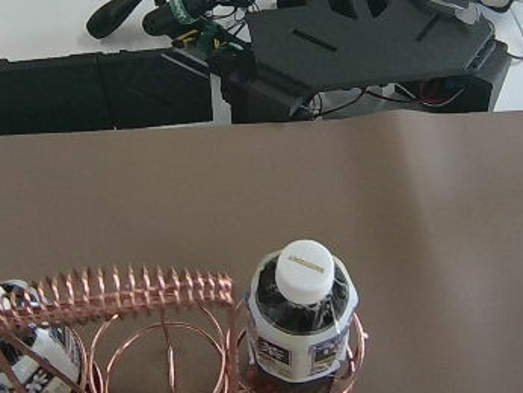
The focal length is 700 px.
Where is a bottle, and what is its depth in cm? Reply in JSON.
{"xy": [301, 297], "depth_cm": 37.4}
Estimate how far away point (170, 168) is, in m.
0.67
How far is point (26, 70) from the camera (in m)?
0.67
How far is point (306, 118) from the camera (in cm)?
69.9
